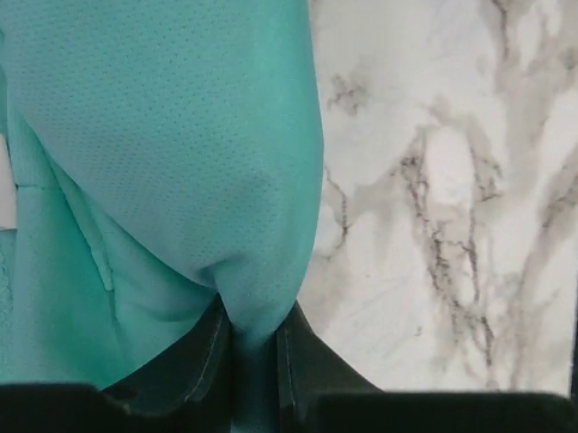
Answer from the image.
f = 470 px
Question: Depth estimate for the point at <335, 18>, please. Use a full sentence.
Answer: The range from the camera to the point at <335, 18> is 171 millimeters.

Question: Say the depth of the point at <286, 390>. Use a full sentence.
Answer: The distance from the camera to the point at <286, 390> comes out to 74 millimeters.

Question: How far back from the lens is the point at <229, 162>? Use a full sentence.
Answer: The image puts the point at <229, 162> at a depth of 100 millimeters.

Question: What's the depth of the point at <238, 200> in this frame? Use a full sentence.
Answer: The distance from the camera to the point at <238, 200> comes out to 102 millimeters.

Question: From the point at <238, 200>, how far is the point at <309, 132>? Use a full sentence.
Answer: Going straight from the point at <238, 200> to the point at <309, 132> covers 23 millimeters.

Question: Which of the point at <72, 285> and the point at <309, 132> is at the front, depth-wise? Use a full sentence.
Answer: Looking at the point at <72, 285> and the point at <309, 132>, the camera sits closer to the point at <309, 132>.

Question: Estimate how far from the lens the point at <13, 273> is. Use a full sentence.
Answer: The point at <13, 273> lies at roughly 128 millimeters from the camera.

